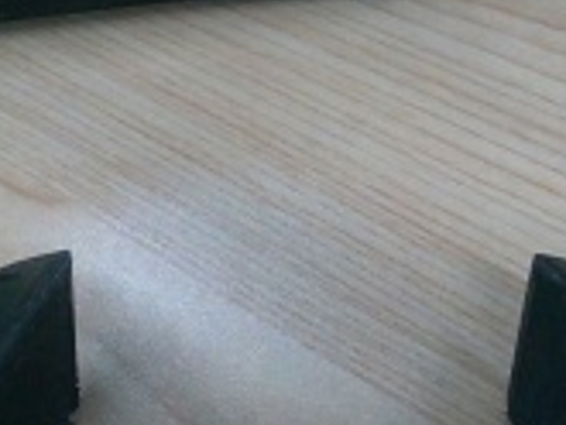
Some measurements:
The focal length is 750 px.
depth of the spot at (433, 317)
Roughly 11.3 centimetres.

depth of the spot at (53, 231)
Roughly 11.8 centimetres.

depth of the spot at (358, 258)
Roughly 11.8 centimetres.

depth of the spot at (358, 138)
Roughly 13.2 centimetres.

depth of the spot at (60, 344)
Roughly 8.3 centimetres.

